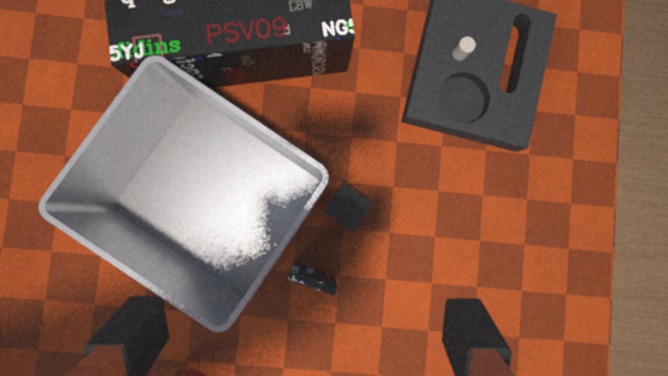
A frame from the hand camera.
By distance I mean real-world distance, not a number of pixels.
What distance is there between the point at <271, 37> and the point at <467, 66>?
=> approximately 173 mm
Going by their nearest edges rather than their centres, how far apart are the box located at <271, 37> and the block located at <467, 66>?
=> approximately 60 mm
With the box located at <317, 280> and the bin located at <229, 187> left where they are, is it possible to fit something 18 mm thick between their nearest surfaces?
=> no
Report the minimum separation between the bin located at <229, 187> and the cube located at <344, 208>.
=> approximately 10 mm
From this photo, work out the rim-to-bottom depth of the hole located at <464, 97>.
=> approximately 12 mm
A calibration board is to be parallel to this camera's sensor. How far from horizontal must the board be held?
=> approximately 4°
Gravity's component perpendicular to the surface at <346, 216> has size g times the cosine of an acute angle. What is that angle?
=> approximately 0°
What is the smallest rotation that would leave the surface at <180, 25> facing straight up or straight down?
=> approximately 0°
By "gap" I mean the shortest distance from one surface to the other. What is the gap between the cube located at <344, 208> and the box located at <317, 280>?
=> approximately 43 mm
